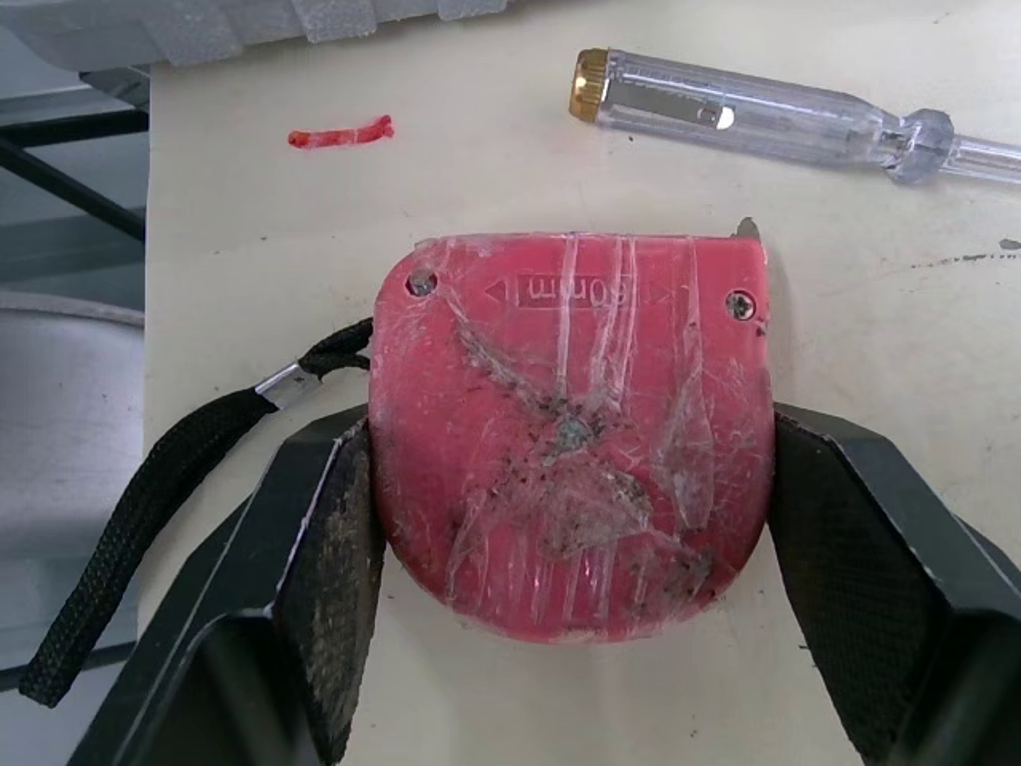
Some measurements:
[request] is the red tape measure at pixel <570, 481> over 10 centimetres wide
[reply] No
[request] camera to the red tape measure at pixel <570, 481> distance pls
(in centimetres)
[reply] 8.3 centimetres
